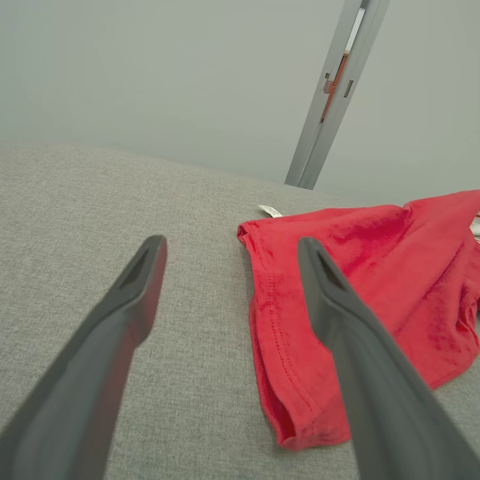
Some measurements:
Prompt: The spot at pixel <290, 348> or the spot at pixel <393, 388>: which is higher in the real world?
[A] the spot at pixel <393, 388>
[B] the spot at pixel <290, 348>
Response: A

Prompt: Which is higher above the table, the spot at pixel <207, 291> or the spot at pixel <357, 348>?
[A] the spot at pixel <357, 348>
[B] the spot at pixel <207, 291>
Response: A

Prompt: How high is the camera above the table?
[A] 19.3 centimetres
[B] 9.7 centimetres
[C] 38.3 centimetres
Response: A

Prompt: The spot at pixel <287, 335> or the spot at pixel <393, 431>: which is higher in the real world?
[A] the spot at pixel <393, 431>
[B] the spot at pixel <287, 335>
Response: A

